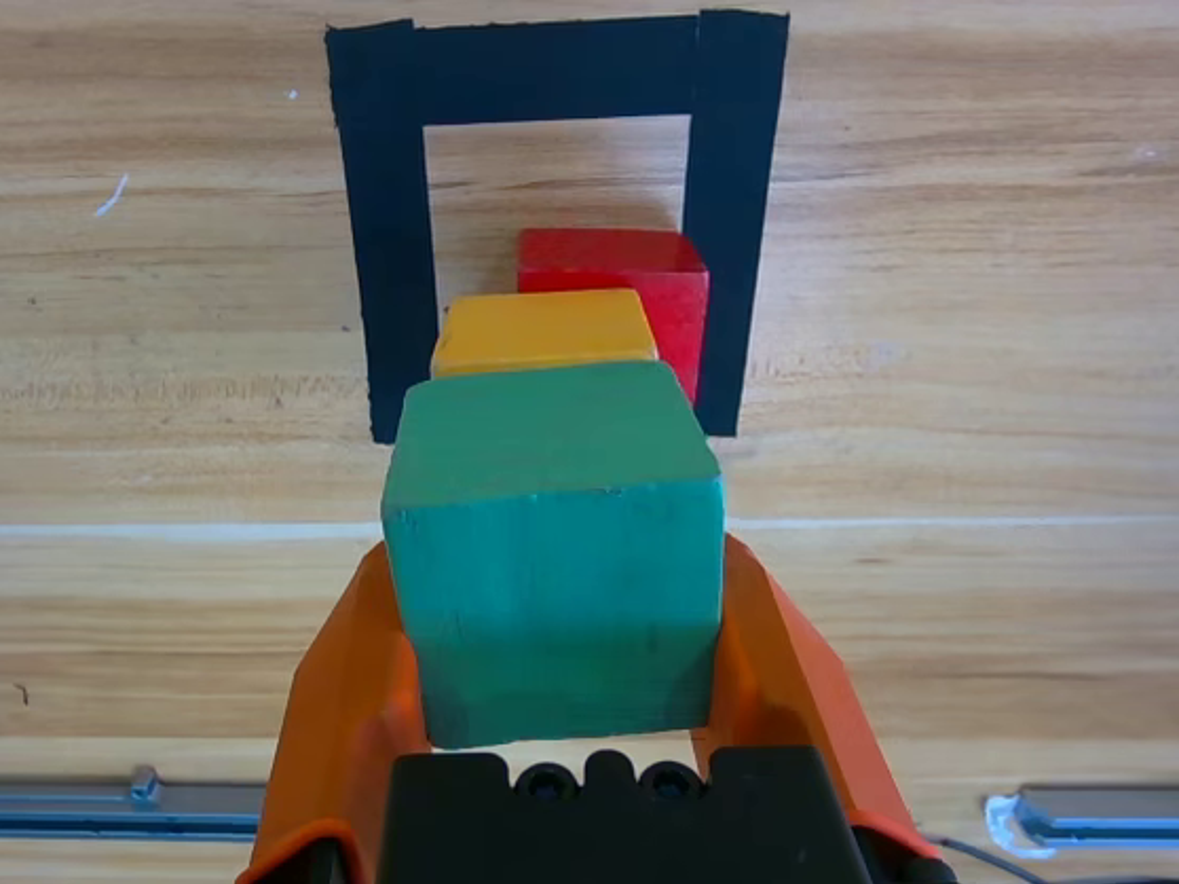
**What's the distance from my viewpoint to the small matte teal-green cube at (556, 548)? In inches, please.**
4.1 inches.

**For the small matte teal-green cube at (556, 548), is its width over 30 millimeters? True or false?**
True.

